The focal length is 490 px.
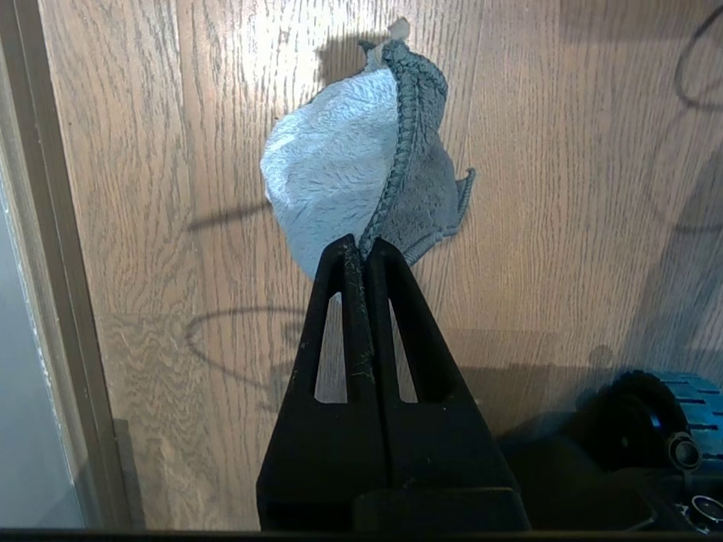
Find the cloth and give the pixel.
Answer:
(348, 159)

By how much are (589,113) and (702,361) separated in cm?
32.2

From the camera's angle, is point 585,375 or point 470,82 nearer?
point 470,82

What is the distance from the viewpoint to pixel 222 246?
50.5cm

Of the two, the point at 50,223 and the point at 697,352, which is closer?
the point at 50,223

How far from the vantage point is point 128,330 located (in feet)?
1.789

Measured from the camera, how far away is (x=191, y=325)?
1.784 ft

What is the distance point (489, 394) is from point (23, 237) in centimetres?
51.7

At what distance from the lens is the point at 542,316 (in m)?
0.550

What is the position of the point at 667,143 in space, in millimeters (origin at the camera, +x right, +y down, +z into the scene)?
(281, -118, 478)

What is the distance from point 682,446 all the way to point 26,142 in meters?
0.602

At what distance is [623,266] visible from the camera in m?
0.528

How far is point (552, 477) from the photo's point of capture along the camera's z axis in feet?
1.625

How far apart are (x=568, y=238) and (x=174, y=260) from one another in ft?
1.338

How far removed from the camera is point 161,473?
0.641 m

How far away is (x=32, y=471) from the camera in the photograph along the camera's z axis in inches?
18.65

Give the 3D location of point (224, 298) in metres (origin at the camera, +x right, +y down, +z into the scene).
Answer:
(-0.151, 0.030, 0.530)
